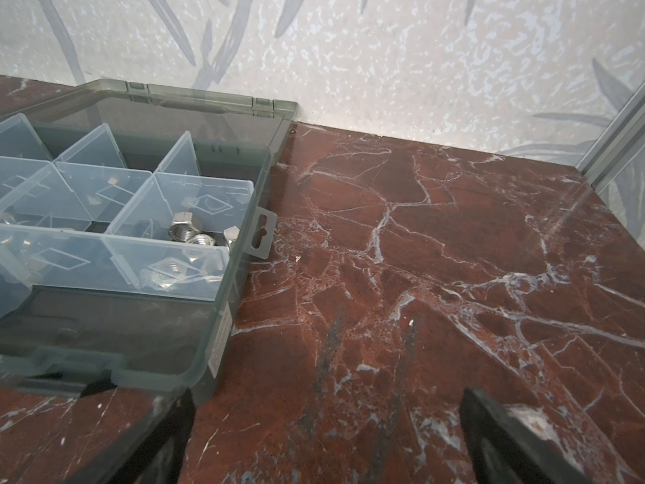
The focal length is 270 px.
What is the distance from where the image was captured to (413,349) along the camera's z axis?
190 mm

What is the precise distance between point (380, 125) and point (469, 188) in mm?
169

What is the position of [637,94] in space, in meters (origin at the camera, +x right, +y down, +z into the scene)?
(0.394, -0.173, 0.341)

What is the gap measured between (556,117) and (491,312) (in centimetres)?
33.0

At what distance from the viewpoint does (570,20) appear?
1.037 ft

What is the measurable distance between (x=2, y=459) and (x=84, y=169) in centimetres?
16.4

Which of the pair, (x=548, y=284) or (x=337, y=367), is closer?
(x=337, y=367)

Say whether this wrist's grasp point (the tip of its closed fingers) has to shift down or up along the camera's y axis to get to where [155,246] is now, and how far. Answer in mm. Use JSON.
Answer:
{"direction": "up", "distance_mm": 49}

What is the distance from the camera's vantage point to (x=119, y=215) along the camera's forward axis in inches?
6.63

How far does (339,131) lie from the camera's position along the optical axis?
39.3 centimetres

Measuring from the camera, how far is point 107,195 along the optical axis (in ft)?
0.71

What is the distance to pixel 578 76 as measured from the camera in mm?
346

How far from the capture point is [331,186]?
0.31m

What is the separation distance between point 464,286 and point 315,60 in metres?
0.34

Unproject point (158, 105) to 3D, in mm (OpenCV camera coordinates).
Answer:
(-240, -187, 401)

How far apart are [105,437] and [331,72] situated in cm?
42.5

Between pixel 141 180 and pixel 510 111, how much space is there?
1.495 ft

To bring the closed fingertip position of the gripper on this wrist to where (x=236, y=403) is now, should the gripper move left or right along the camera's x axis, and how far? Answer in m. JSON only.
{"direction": "left", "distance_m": 0.049}

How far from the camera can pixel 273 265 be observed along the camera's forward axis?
0.23 m

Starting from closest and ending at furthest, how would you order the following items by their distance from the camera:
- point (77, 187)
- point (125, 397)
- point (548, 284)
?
point (125, 397) → point (77, 187) → point (548, 284)

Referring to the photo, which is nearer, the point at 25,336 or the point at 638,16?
the point at 25,336

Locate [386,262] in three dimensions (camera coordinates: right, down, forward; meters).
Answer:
(0.056, 0.017, 0.240)

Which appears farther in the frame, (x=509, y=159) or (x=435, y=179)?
(x=509, y=159)

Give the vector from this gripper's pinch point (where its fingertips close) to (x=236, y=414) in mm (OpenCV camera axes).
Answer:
(-49, 42, 62)

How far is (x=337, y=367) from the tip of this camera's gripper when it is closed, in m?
0.09

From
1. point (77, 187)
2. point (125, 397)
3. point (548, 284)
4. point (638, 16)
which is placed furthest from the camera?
point (638, 16)

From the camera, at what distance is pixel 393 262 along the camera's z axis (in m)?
0.24
